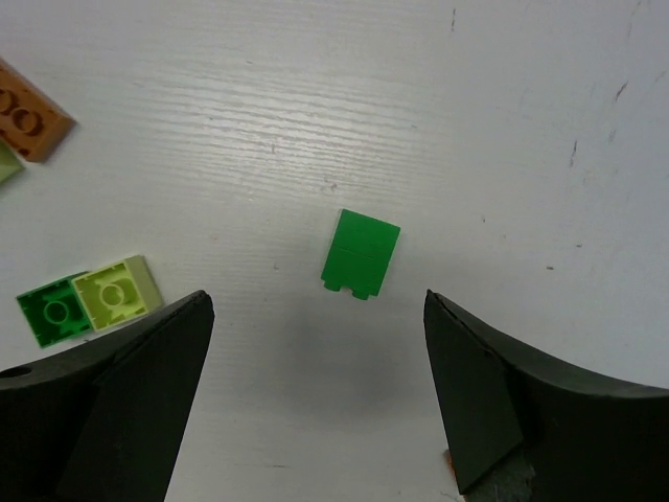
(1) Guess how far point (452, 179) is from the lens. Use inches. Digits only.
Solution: 9.5
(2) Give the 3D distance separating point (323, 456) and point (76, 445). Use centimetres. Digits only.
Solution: 21.5
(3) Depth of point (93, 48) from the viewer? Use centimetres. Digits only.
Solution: 22.4
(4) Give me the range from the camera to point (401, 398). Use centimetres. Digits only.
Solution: 25.7
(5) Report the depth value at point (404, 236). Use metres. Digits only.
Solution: 0.244
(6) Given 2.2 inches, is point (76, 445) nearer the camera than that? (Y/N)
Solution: N
